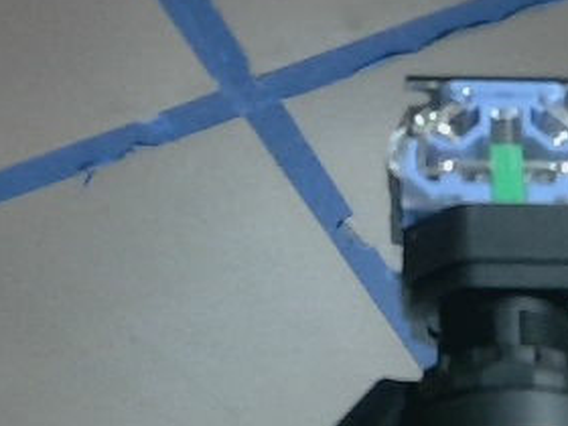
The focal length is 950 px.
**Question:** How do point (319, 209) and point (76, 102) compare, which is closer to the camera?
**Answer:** Point (76, 102).

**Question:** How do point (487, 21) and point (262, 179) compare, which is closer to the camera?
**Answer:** Point (487, 21).

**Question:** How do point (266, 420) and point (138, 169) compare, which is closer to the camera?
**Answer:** Point (138, 169).

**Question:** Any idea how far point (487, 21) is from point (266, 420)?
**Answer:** 18.8 cm.

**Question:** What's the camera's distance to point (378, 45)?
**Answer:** 21.3 cm.

